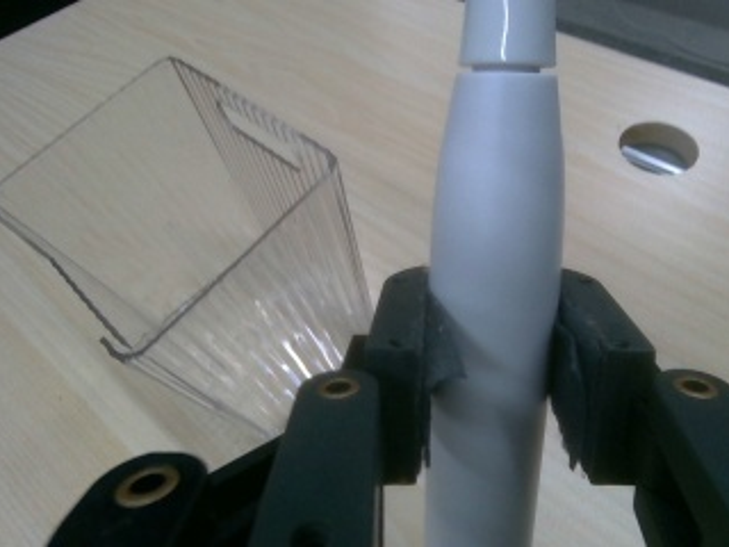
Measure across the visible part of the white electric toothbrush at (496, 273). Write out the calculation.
Actual size ≈ 2.3 cm
Edge pixels: (429, 270), (559, 276)
Size in the image = sqrt((559 - 429)^2 + (276 - 270)^2) = 130 px
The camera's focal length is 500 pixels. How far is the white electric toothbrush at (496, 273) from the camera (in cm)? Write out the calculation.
Distance from the camera = focal length * actual size / size in the image = 500 * 2.3 / 130 = 8.8 cm
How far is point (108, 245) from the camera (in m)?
0.22
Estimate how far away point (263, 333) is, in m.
0.18
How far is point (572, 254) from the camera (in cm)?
27.8
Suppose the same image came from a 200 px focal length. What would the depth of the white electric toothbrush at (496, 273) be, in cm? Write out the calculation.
Distance from the camera = focal length * actual size / size in the image = 200 * 2.3 / 130 = 3.5 cm
